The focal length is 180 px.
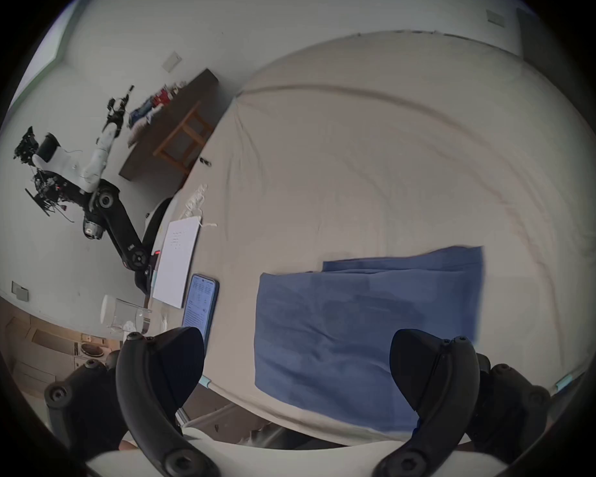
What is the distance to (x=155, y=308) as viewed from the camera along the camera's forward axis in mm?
359

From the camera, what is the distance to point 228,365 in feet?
0.752

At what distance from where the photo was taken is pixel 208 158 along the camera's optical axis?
0.507 metres

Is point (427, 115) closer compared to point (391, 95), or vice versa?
point (427, 115)

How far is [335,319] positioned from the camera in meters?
0.189

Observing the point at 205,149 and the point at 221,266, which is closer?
the point at 221,266

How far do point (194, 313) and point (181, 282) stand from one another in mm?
84

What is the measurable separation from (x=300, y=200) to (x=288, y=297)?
14.2 centimetres

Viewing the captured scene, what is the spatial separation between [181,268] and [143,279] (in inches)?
31.04

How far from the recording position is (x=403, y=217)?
199 mm

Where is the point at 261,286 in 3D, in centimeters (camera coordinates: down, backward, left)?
(6.7, -24.7, 5.0)

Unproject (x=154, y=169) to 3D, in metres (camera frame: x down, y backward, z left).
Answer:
(-0.636, -1.265, 1.294)

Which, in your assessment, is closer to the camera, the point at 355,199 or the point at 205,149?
the point at 355,199

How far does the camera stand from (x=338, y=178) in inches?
10.23

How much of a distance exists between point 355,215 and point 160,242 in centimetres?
94.0

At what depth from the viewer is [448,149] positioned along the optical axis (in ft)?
0.633

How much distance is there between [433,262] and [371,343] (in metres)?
0.108

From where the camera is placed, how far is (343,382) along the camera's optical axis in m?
0.157

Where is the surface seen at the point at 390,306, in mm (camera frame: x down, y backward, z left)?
(69, -166, -95)

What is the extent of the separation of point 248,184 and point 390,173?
26.0 cm

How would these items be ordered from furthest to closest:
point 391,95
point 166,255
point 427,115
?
1. point 166,255
2. point 391,95
3. point 427,115

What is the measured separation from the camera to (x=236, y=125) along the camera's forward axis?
0.517m

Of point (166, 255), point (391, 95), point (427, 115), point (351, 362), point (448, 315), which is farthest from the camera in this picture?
point (166, 255)
